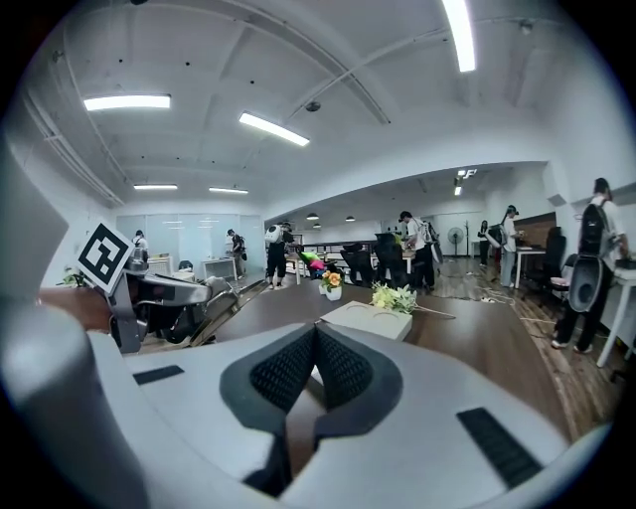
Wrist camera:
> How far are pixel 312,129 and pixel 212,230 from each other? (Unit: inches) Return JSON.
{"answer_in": 180}
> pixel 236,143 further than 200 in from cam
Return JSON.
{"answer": false}
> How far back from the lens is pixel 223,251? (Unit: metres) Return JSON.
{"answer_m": 4.91}
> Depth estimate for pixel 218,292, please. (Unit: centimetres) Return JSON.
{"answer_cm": 20}
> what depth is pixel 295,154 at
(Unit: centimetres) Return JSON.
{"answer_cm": 376}
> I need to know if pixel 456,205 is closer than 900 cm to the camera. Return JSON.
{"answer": true}
